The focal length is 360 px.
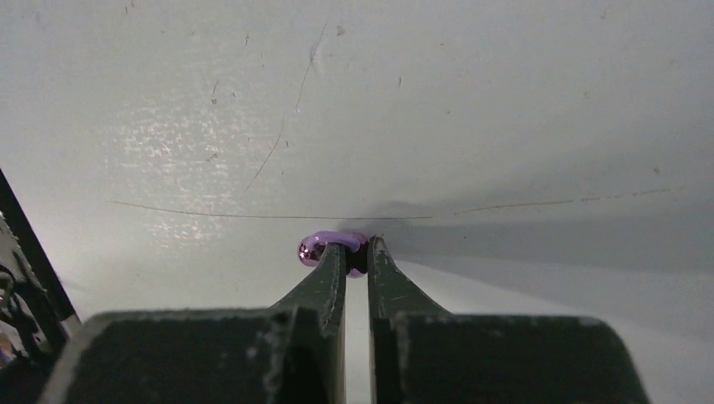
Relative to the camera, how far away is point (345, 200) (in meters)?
0.149

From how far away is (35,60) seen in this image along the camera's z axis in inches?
7.15

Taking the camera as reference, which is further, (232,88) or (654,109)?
(232,88)

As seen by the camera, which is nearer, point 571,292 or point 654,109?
point 654,109

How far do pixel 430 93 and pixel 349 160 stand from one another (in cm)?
4.0

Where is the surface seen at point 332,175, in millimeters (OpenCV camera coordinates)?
(-11, -11, 146)

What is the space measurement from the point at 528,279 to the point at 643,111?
0.065m

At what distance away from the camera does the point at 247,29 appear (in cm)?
13.3

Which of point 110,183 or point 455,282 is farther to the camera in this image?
point 110,183

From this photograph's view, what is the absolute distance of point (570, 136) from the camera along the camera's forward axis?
0.359 feet

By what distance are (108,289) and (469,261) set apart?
0.250 meters

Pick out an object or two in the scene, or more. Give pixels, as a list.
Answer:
- purple earbud (316, 247)

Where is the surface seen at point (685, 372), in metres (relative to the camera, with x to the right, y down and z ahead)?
(0.114, 0.059, 0.126)

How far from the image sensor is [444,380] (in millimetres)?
31

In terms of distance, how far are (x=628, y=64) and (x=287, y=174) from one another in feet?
0.396

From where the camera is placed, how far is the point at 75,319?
296mm

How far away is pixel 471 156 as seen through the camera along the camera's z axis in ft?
0.402

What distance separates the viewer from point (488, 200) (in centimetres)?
12.7
